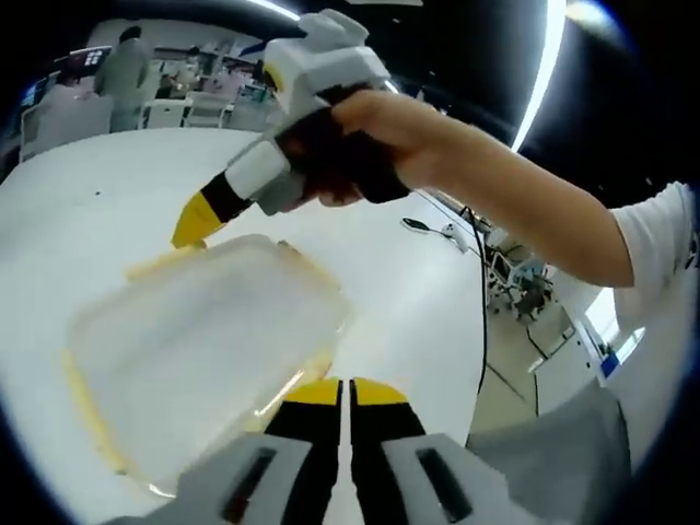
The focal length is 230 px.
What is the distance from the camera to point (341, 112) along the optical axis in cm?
10.3

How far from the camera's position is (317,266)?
0.996 ft

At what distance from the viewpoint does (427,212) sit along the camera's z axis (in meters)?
0.960

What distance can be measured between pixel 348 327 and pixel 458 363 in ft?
0.541

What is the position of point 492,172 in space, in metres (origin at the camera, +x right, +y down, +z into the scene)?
(0.088, -0.060, 0.109)

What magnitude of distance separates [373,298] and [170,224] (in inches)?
11.35

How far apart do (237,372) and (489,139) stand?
23.9 centimetres

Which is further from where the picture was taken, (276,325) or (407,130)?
(276,325)

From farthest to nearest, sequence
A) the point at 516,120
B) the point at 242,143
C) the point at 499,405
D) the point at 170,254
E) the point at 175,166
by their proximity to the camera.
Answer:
the point at 516,120 > the point at 499,405 > the point at 242,143 > the point at 175,166 > the point at 170,254

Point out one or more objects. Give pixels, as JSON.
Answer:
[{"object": "white table", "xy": [120, 186]}, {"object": "clear plastic container", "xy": [208, 350]}]

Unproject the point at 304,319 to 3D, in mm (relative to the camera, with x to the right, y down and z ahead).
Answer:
(-42, 48, 225)

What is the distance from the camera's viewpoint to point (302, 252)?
1.030ft

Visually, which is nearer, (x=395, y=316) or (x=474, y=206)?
(x=474, y=206)

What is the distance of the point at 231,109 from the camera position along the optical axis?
2047mm

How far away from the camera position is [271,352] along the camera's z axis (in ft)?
0.591

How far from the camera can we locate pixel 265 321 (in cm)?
20.2

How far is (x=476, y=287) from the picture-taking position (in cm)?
52.4

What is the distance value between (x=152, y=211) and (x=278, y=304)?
232mm
